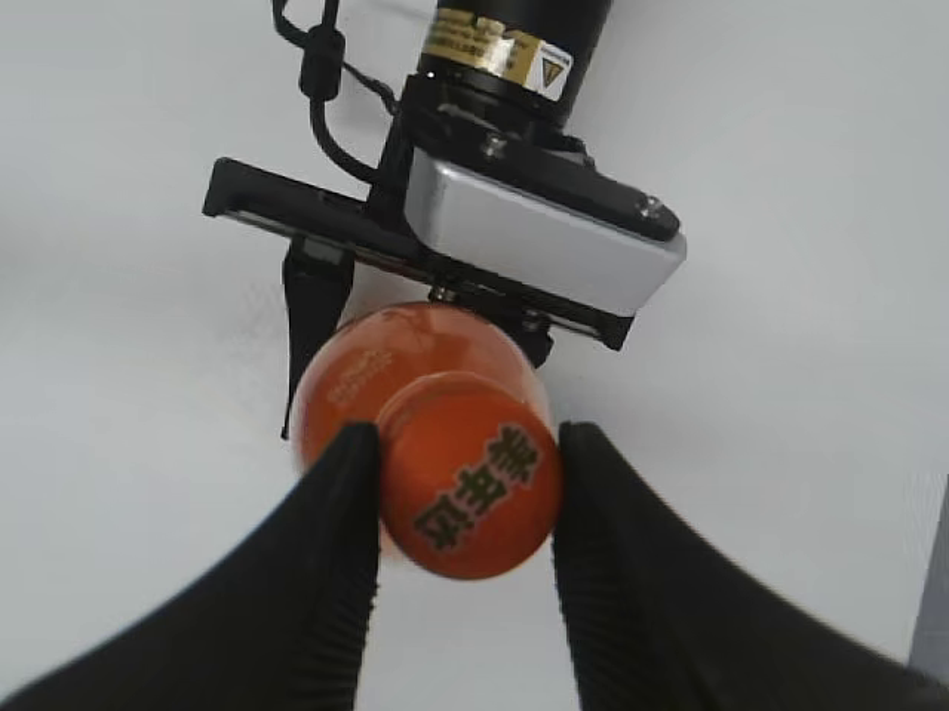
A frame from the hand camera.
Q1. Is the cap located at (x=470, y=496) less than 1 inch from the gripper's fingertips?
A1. yes

